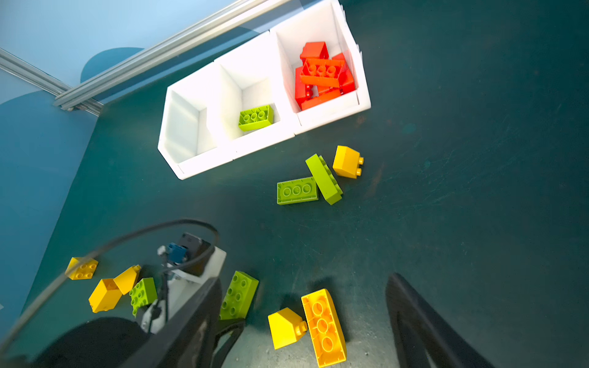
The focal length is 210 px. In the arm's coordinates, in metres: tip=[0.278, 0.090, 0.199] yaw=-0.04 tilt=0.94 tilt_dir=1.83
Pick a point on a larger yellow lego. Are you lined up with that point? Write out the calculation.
Larger yellow lego: pixel (326, 332)
Where the gripper would land if lowered straight down: (355, 283)
Offset right in the picture ≈ -0.036 m
Offset up in the picture ≈ -0.047 m
Picture right, in the arm's axes = (cos(yaw), sin(yaw)) = (cos(-0.04), sin(-0.04)) = (0.999, -0.040)
Picture up, in the arm's axes = (-sin(yaw), cos(yaw)) = (0.040, 0.999)
Move = offset right · picture right + offset up · picture up = -0.036 · (0.999, -0.040) + (-0.047) · (0.040, 0.999) = (-0.038, -0.046) m
Target = tip + move = (0.278, 0.090) + (-0.038, -0.046) = (0.240, 0.044) m
Distance to move = √((-0.038)² + (-0.046)²) = 0.060 m
Lined up (within 0.02 m)? 0.060 ≥ 0.02, so no
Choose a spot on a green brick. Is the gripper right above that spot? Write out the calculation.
Green brick: pixel (330, 189)
Where the gripper would land if lowered straight down: (355, 283)
Offset right in the picture ≈ -0.019 m
Offset up in the picture ≈ 0.107 m
Picture right, in the arm's axes = (cos(yaw), sin(yaw)) = (cos(-0.04), sin(-0.04)) = (0.999, -0.040)
Picture up, in the arm's axes = (-sin(yaw), cos(yaw)) = (0.040, 0.999)
Move = offset right · picture right + offset up · picture up = -0.019 · (0.999, -0.040) + 0.107 · (0.040, 0.999) = (-0.015, 0.108) m
Target = tip + move = (0.278, 0.090) + (-0.015, 0.108) = (0.263, 0.198) m
Distance to move = √((-0.015)² + 0.108²) = 0.109 m
Lined up (within 0.02 m)? 0.109 ≥ 0.02, so no
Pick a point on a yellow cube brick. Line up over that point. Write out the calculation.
Yellow cube brick: pixel (348, 160)
Where the gripper would land if lowered straight down: (355, 283)
Offset right in the picture ≈ 0.009 m, ignoring height (the point only appears left of the landing spot because of the viewpoint)
Offset up in the picture ≈ 0.145 m
Picture right, in the arm's axes = (cos(yaw), sin(yaw)) = (cos(-0.04), sin(-0.04)) = (0.999, -0.040)
Picture up, in the arm's axes = (-sin(yaw), cos(yaw)) = (0.040, 0.999)
Move = offset right · picture right + offset up · picture up = 0.009 · (0.999, -0.040) + 0.145 · (0.040, 0.999) = (0.015, 0.144) m
Target = tip + move = (0.278, 0.090) + (0.015, 0.144) = (0.293, 0.234) m
Distance to move = √(0.015² + 0.144²) = 0.145 m
Already lined up (within 0.02 m)? 0.145 ≥ 0.02, so no
